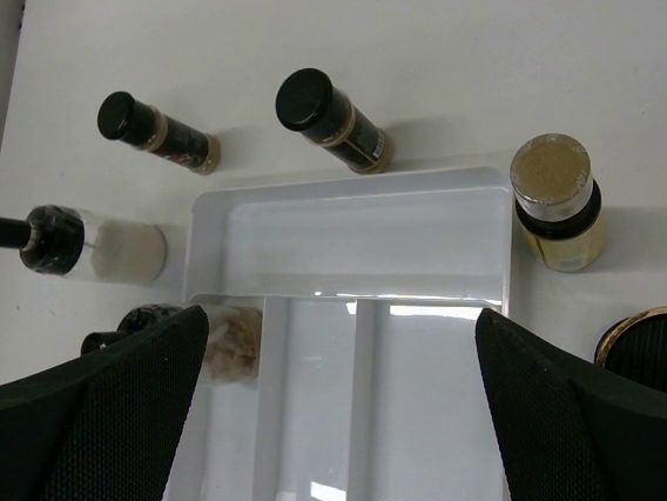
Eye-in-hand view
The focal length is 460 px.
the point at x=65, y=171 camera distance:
59 centimeters
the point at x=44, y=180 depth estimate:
61 centimeters
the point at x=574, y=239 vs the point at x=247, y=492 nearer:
the point at x=574, y=239
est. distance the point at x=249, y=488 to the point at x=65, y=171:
45 centimeters
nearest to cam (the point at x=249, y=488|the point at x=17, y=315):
the point at x=249, y=488
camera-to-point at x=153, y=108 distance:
40 centimeters
